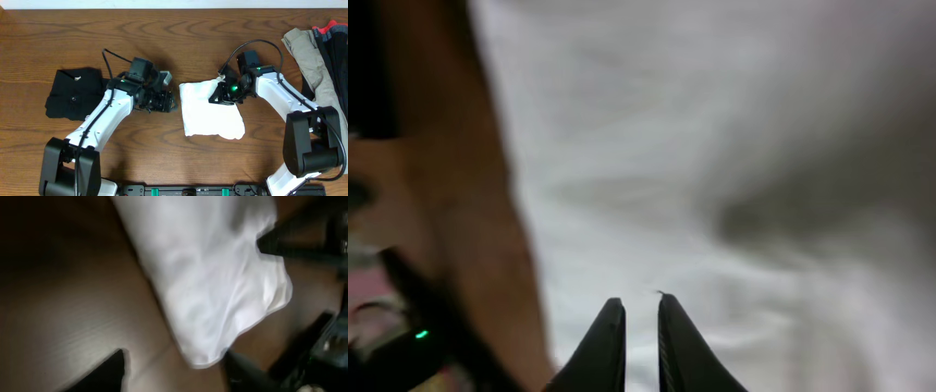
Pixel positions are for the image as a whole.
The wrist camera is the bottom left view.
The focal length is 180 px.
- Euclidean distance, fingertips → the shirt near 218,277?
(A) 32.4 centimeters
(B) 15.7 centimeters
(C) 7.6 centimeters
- (B) 15.7 centimeters
